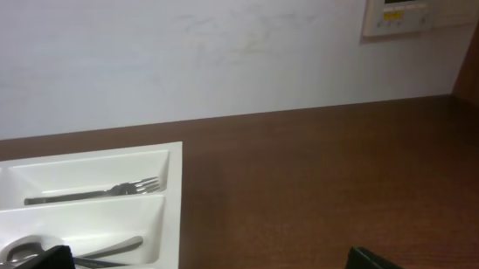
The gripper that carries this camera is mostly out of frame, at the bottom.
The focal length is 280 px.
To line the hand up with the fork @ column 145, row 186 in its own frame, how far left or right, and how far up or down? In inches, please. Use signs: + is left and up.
(+3.7, -5.7)
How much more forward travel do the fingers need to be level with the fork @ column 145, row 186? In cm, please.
29.4
